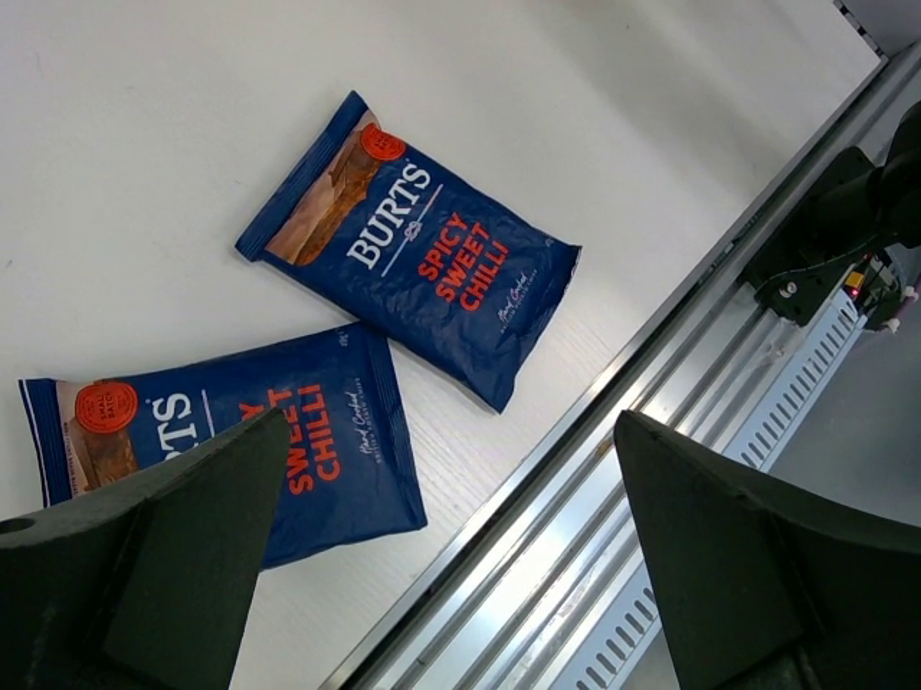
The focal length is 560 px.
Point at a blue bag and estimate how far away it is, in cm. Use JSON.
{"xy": [369, 223], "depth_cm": 35.7}
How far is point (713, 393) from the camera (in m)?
0.434
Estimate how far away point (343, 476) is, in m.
0.324
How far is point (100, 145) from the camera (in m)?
0.340
